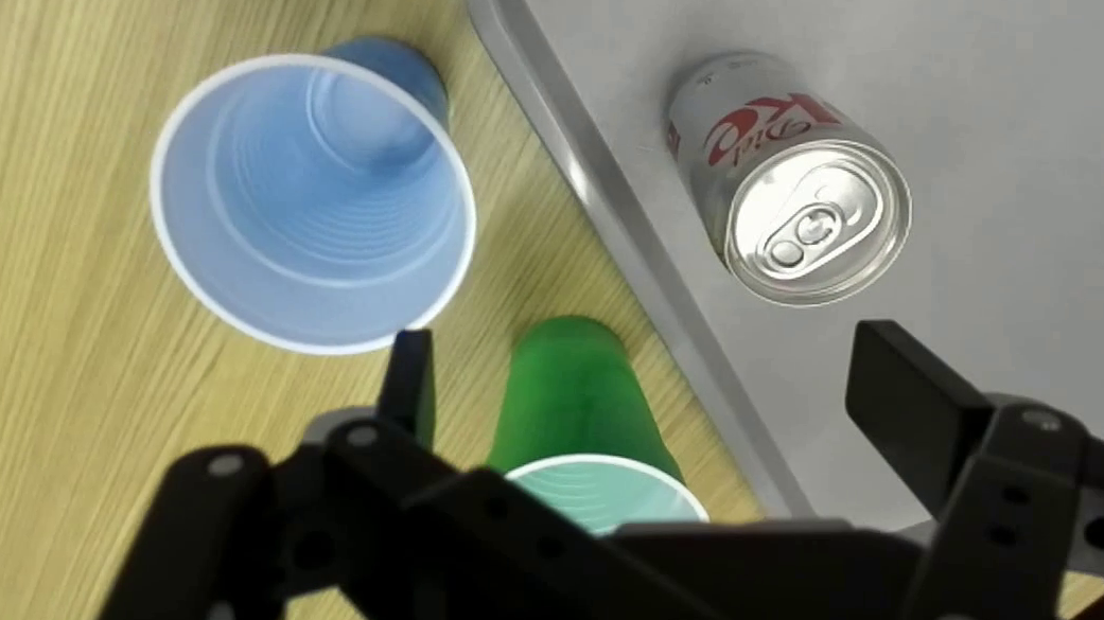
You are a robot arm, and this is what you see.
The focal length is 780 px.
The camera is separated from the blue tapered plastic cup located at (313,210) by twenty-nine centimetres.
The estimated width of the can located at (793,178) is five centimetres.
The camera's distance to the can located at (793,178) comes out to twenty-two centimetres.
